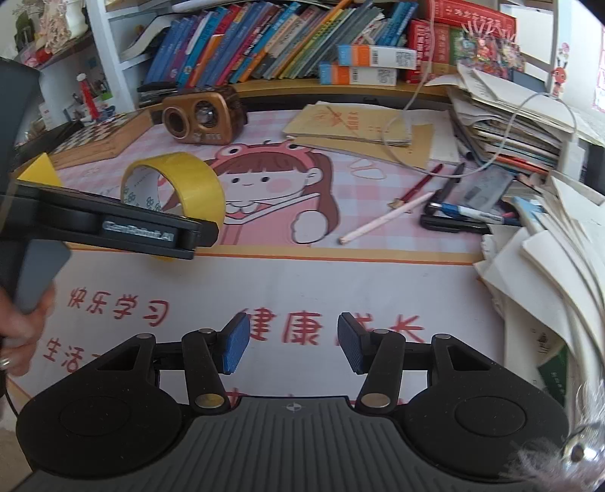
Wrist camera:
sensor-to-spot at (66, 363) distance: 178 mm.
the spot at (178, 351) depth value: 83 mm.
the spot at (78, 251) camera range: 275 mm.
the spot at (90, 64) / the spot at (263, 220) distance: 1039 mm.
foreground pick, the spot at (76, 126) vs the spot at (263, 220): The spot at (263, 220).
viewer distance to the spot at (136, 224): 126 mm.
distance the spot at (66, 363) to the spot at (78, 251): 152 mm.
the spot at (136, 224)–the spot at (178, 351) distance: 75 mm.
